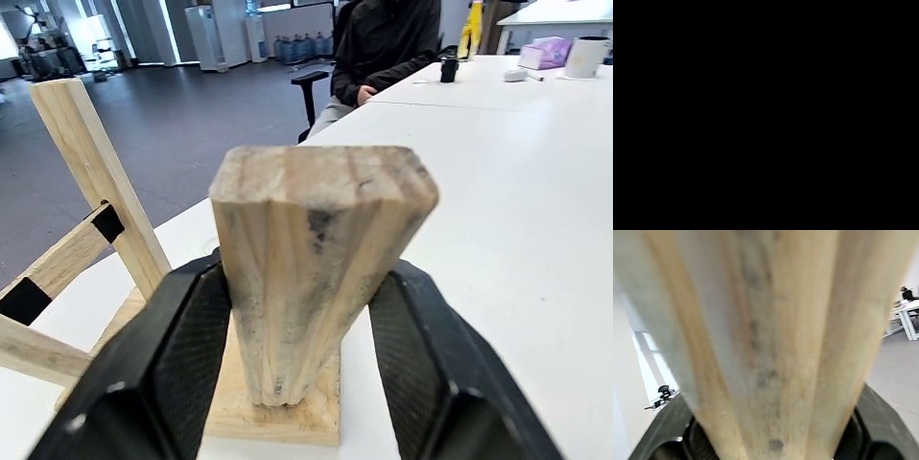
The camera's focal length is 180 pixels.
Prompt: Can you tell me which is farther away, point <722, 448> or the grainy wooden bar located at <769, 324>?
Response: point <722, 448>

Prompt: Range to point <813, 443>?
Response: 6.1 cm

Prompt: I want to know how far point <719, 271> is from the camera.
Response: 4.0 cm

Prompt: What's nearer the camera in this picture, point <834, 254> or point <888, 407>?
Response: point <834, 254>

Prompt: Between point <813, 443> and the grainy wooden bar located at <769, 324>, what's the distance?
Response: 4.5 cm

